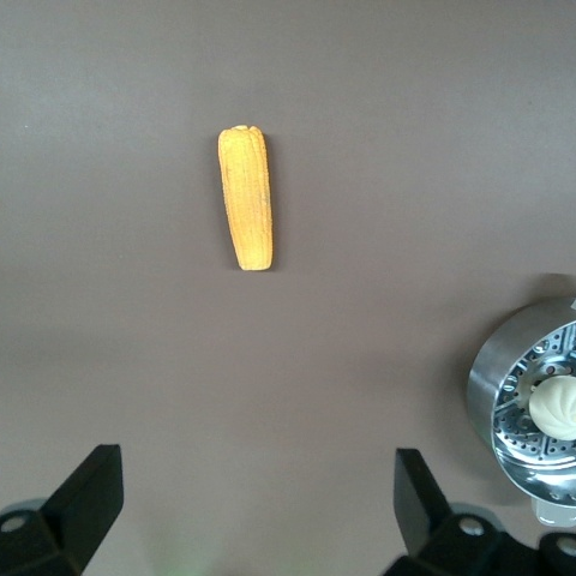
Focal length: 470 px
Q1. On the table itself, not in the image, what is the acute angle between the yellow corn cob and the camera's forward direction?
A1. 6 degrees

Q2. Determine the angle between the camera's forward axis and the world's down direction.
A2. 13 degrees

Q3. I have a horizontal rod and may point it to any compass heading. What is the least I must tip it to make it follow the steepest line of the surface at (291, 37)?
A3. 0 degrees

